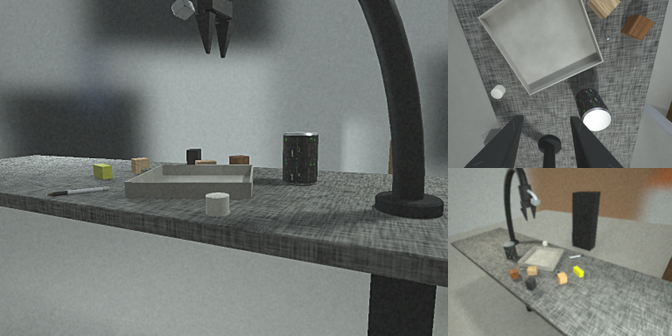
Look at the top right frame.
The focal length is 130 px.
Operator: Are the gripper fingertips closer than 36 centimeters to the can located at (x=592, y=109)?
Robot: yep
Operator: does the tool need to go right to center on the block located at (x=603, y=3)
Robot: yep
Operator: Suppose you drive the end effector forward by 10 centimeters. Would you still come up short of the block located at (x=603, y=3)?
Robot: yep
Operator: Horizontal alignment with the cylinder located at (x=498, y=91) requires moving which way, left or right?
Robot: left
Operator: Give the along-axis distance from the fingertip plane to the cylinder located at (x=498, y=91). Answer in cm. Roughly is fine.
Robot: 24
